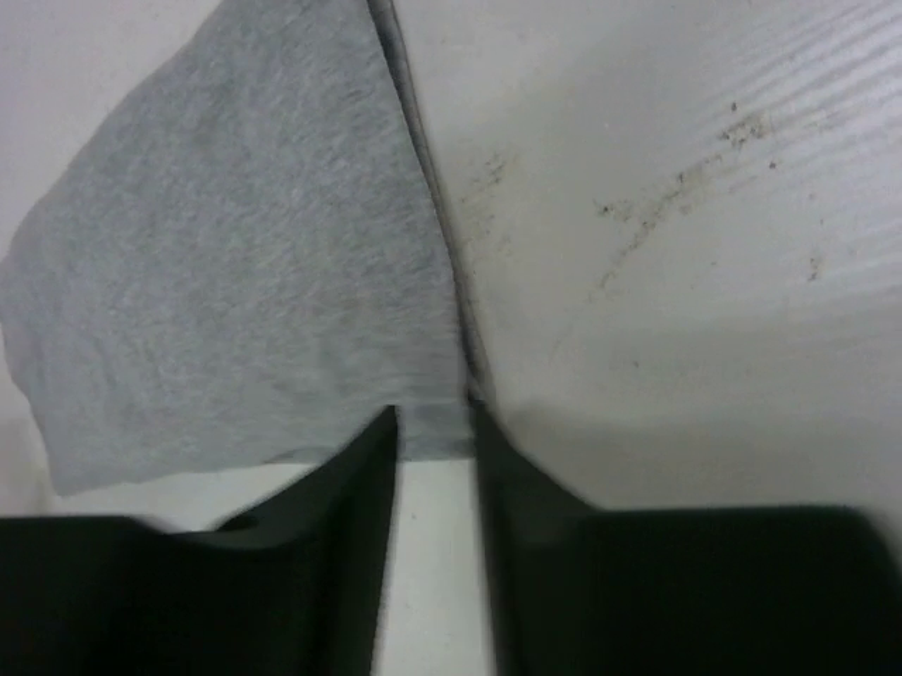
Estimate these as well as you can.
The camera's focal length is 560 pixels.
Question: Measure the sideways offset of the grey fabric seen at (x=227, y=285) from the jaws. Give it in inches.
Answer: Roughly 3.9 inches to the left.

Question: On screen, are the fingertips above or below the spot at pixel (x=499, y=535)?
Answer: The fingertips appear above the spot at pixel (x=499, y=535) in the camera image.

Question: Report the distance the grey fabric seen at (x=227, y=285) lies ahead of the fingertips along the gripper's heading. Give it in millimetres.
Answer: Approximately 104 millimetres.

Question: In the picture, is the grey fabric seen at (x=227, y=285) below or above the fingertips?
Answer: In the picture, the grey fabric seen at (x=227, y=285) is above the fingertips.

